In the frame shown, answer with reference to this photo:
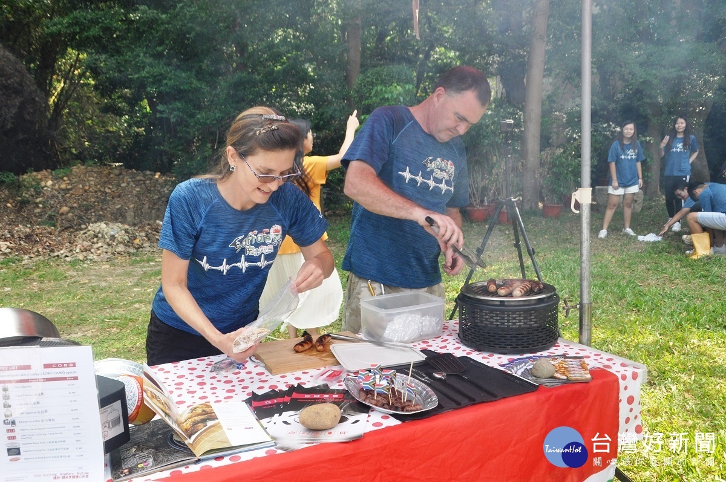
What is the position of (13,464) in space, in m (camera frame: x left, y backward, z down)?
(0.72, -1.15, 0.46)

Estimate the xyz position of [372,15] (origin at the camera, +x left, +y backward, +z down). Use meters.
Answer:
(-0.18, -10.48, -4.28)

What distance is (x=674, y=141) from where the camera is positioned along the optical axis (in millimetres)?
8414

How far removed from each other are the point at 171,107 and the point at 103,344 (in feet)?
21.1

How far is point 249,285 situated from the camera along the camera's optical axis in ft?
6.79

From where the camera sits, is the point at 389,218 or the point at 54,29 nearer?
the point at 389,218

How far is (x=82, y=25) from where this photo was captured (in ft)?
33.4

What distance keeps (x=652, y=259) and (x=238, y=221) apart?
6335mm

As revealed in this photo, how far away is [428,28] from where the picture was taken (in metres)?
10.8

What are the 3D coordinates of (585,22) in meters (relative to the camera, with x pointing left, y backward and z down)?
(-0.91, -2.25, -0.89)

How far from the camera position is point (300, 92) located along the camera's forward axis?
35.0 feet

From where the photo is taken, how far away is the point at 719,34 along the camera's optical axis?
9.28 m

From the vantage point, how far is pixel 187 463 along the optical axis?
126 cm

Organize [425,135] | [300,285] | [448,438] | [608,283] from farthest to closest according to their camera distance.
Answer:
[608,283], [425,135], [300,285], [448,438]

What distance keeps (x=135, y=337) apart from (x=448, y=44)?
8.30 m

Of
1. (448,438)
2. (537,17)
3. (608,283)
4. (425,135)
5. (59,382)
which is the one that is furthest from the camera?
(537,17)

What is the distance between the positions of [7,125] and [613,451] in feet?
37.4

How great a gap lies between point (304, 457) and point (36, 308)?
5.72 meters

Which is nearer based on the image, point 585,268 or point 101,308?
point 585,268

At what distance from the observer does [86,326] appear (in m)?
5.33

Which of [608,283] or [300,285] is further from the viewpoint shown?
[608,283]

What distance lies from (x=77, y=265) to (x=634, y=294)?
7306mm

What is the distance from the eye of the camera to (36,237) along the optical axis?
8.97 m
